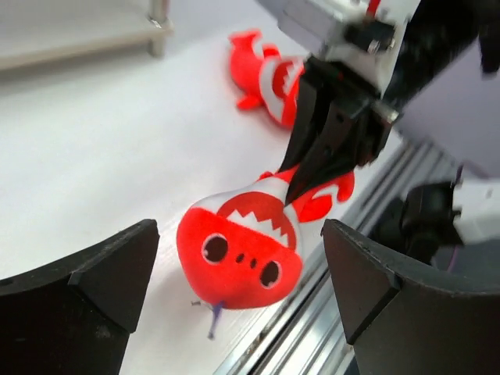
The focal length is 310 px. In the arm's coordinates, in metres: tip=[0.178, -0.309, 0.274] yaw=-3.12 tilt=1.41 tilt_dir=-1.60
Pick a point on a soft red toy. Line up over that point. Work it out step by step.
Soft red toy: at (240, 245)
Going straight down, the gripper lands at: (198, 280)
Offset right in the picture ≈ 0.026 m
Offset up in the picture ≈ 0.022 m
Picture right, in the arm's axes = (cos(yaw), sin(yaw)) = (cos(-3.12), sin(-3.12)) = (-1.000, -0.022)
Picture up, in the arm's axes = (-sin(yaw), cos(yaw)) = (0.022, -1.000)
Move = offset right × picture right + offset up × picture up = 0.026 × (-1.000, -0.022) + 0.022 × (0.022, -1.000) = (-0.026, -0.023) m
New position = tip + move = (0.178, -0.309) + (-0.026, -0.023) = (0.152, -0.332) m
Length of the move = √((-0.026)² + (-0.023)²) = 0.035 m
Already lined up (within 0.02 m)? 0.035 ≥ 0.02, so no
